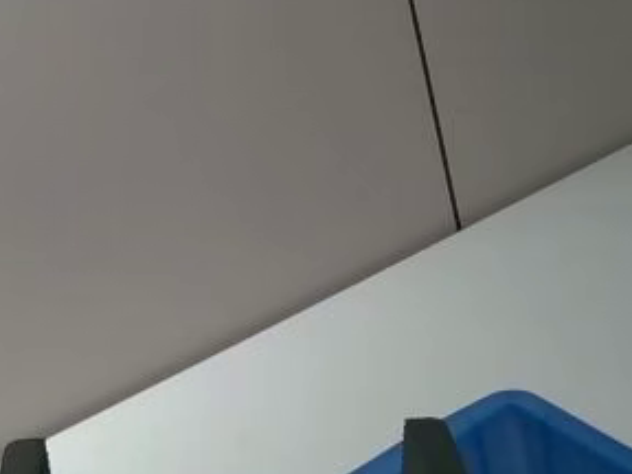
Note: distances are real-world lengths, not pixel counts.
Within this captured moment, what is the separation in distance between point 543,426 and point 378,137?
31.7 cm

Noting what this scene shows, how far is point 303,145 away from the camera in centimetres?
62.8

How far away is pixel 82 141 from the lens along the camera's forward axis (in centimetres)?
54.0

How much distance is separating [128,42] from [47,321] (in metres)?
0.191

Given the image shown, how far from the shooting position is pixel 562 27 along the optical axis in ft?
2.446

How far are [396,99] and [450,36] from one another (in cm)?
7.0

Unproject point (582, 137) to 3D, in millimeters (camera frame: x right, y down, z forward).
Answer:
(229, -88, 796)

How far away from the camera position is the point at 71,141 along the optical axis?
53.5 cm

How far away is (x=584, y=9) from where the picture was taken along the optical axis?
0.753 meters

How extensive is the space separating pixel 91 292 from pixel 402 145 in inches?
10.44

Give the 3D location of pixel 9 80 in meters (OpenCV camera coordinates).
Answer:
(-0.186, -0.096, 0.504)

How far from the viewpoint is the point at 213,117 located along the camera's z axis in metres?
0.583

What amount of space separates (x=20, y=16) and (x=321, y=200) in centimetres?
26.0

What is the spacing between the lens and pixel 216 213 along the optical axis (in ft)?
1.981

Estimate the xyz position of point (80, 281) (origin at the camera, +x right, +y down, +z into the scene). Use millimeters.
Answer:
(-157, 30, 565)

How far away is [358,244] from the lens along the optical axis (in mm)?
697

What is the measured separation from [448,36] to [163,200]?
0.857ft

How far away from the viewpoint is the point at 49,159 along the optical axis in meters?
0.531
